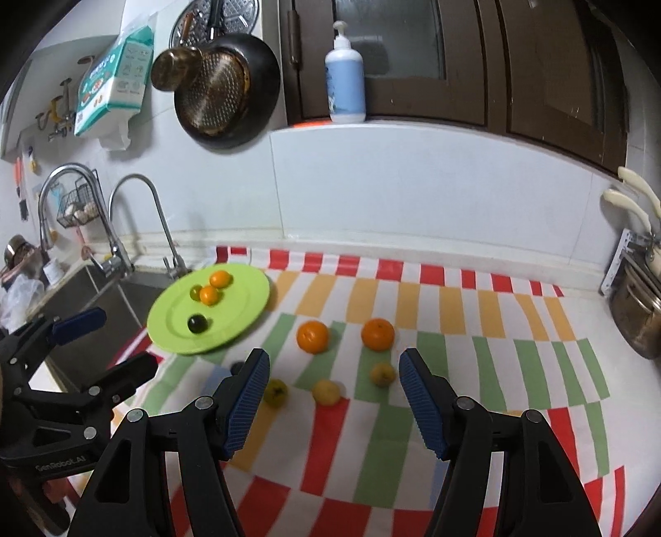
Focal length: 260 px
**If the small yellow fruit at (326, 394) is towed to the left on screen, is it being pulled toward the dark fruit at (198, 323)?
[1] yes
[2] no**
[1]

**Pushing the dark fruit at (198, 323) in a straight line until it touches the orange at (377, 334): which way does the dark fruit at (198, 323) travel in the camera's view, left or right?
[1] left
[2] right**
[2]

